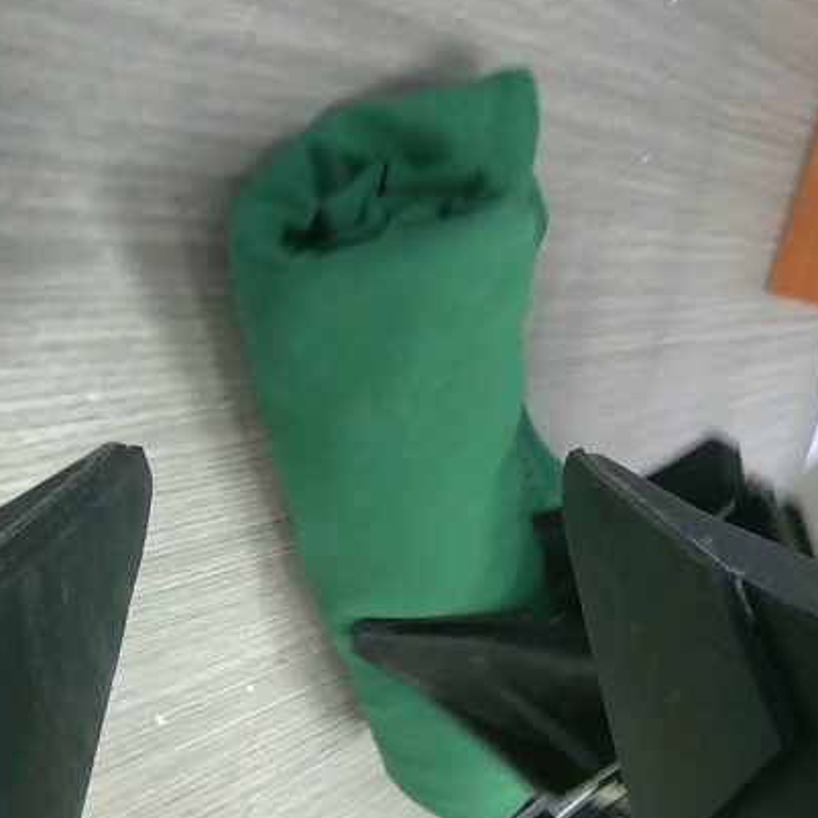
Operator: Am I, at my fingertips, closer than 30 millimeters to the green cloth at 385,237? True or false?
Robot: false
